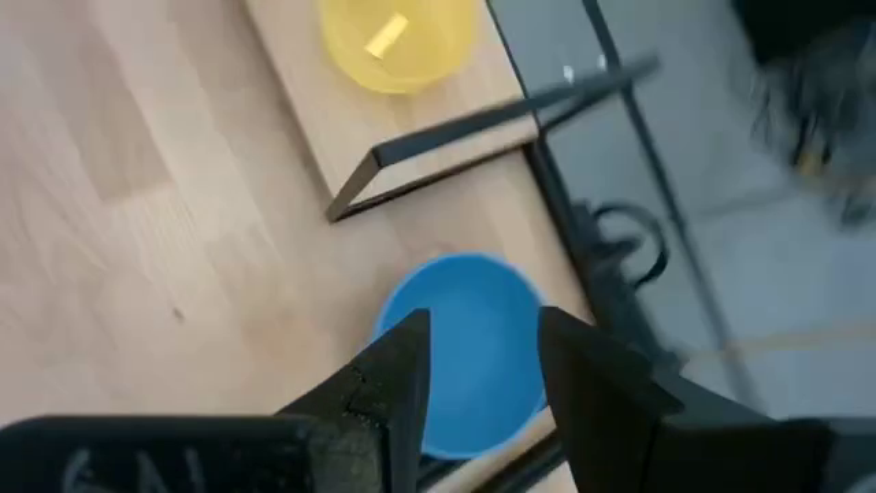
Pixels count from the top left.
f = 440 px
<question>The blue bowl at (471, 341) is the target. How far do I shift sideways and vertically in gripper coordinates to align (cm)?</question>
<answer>Right by 1.6 cm and down by 15.0 cm.</answer>
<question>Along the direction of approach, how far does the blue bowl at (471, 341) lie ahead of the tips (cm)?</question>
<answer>22.9 cm.</answer>
